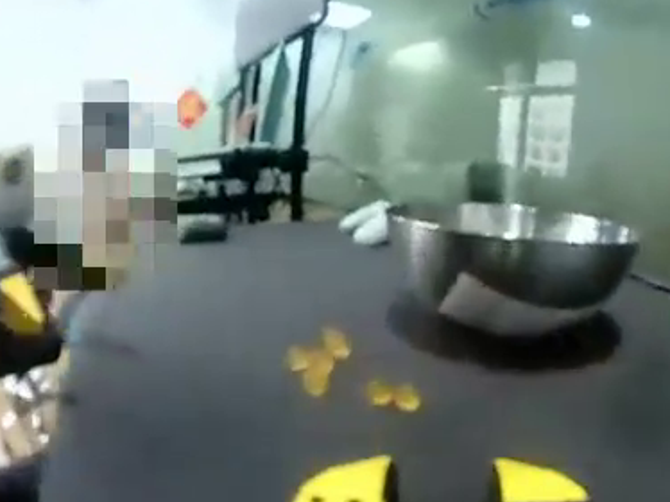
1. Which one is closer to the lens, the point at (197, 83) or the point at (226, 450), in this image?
The point at (226, 450)
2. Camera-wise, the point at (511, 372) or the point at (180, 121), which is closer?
The point at (511, 372)
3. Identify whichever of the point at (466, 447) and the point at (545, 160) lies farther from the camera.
The point at (545, 160)
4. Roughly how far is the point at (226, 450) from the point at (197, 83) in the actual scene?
Around 387 centimetres
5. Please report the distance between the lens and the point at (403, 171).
Around 103 centimetres
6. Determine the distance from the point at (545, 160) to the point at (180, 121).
Around 364 centimetres
